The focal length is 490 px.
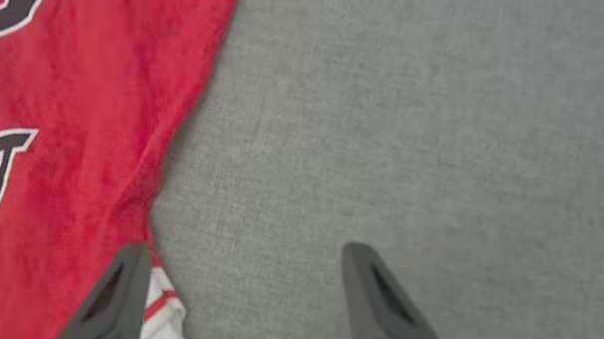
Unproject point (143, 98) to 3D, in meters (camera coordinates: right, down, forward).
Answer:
(-0.068, -0.031, 0.209)

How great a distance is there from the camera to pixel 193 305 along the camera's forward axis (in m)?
0.186

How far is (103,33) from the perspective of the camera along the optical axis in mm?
219

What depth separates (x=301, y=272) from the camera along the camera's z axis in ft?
0.628

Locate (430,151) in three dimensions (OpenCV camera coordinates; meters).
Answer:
(0.052, -0.007, 0.210)

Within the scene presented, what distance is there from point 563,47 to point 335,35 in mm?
97

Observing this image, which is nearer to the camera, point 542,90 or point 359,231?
point 359,231

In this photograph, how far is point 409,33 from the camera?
0.745 feet

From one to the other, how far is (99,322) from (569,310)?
180 millimetres

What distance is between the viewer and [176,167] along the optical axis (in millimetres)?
202

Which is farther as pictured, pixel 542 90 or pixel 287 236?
pixel 542 90

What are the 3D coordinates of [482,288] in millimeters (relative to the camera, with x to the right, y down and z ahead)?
(69, 46, 193)

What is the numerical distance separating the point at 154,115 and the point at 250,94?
4.2cm

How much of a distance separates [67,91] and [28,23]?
4.2cm

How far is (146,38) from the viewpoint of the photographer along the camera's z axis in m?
0.218

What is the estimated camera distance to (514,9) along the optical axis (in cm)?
23.4

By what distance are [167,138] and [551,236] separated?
159mm

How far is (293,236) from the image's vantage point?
19.6 centimetres

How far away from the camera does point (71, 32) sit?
0.219m

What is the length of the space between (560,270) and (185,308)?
0.481ft

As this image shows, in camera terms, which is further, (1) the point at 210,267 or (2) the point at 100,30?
(2) the point at 100,30
